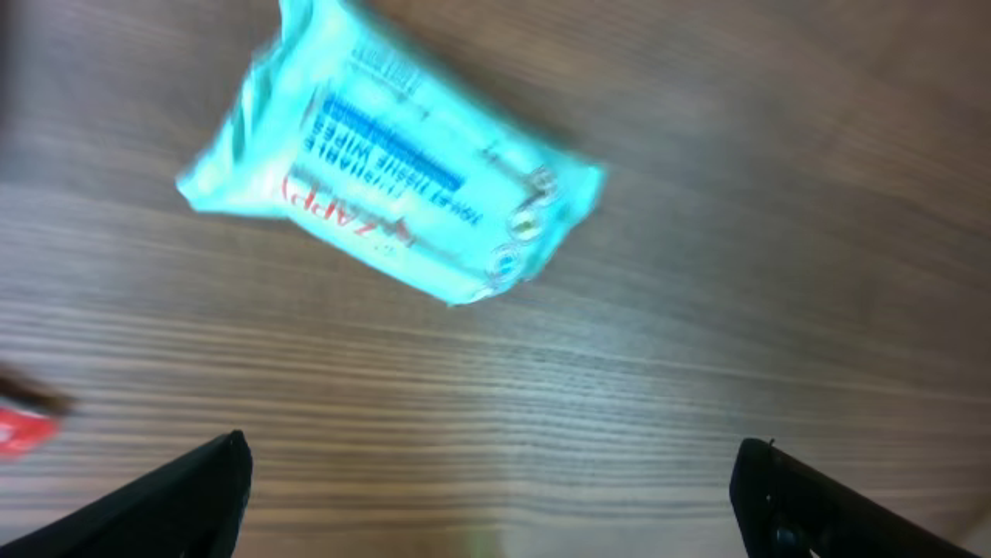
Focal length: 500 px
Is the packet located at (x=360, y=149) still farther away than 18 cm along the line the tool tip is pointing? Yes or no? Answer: No.
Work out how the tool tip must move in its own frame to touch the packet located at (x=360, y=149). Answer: Left by 3.8 cm, up by 4.4 cm, forward by 7.5 cm.
